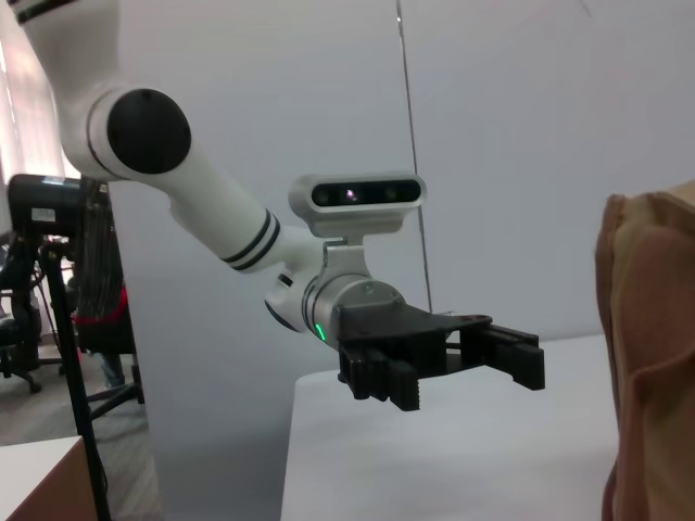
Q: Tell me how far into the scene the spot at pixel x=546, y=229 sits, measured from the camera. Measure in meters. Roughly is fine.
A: 0.87 meters.
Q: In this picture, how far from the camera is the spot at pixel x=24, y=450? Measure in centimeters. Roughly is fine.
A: Its depth is about 127 centimeters.
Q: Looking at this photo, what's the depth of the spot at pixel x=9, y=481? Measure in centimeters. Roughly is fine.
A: Roughly 114 centimeters.
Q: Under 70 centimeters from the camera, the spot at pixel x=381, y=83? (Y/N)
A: N
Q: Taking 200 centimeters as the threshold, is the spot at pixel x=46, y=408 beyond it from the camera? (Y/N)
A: Y
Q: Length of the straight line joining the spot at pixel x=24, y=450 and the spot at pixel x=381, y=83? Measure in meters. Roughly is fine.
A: They're about 0.99 meters apart.
